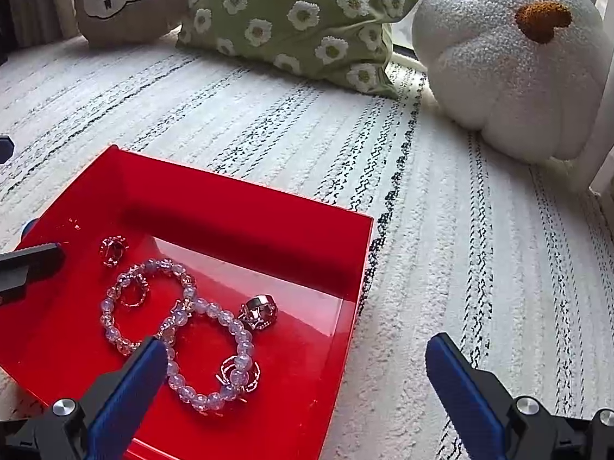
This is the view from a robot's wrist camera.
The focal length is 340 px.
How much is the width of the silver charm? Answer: ~0.025 meters.
